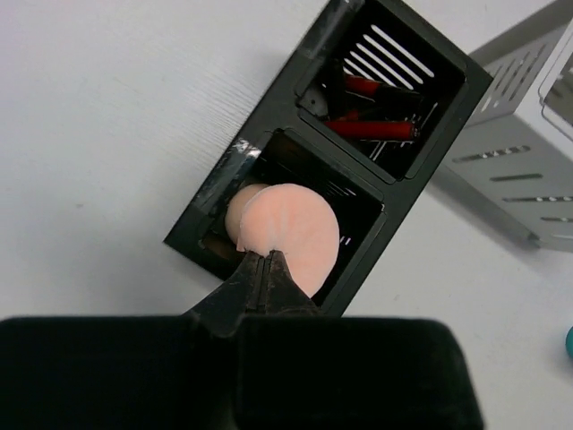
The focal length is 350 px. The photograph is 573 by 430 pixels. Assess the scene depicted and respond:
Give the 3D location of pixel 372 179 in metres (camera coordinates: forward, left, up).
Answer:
(0.199, -0.053, 0.022)

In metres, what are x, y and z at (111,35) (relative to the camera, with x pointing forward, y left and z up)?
(0.296, 0.143, 0.156)

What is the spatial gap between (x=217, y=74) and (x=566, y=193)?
293mm

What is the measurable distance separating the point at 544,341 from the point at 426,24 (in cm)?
36.0

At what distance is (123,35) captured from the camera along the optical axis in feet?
0.98

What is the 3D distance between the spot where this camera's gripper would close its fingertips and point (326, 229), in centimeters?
2.9

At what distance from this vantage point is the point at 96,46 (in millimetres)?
295

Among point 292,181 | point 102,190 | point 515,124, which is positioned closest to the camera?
point 515,124

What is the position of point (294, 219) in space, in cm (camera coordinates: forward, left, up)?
(15.2, -0.6, -0.1)

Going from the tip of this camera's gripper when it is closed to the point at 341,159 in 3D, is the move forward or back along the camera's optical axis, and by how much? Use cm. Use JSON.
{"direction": "forward", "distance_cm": 4.7}

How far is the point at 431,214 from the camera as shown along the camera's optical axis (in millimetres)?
348

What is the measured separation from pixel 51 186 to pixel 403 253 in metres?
0.32

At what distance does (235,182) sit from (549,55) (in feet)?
0.69

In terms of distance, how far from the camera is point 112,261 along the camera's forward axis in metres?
0.30

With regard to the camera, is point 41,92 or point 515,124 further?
point 41,92

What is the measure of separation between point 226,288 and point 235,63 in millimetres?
267

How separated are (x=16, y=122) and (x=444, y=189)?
0.39 m

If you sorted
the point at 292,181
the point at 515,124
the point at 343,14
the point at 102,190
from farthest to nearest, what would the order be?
1. the point at 102,190
2. the point at 292,181
3. the point at 515,124
4. the point at 343,14

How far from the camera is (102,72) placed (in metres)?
0.30

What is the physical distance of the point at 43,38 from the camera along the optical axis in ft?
0.95

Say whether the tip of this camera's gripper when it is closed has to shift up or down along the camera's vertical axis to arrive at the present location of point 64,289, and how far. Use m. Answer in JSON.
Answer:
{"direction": "down", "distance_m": 0.045}

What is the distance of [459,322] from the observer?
0.36 m

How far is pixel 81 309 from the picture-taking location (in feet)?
0.99

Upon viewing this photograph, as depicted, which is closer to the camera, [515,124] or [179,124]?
[515,124]

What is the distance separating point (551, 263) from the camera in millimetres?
371

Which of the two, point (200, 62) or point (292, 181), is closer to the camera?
point (292, 181)

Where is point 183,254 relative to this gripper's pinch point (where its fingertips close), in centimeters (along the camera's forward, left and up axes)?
(3.7, 4.5, -0.3)
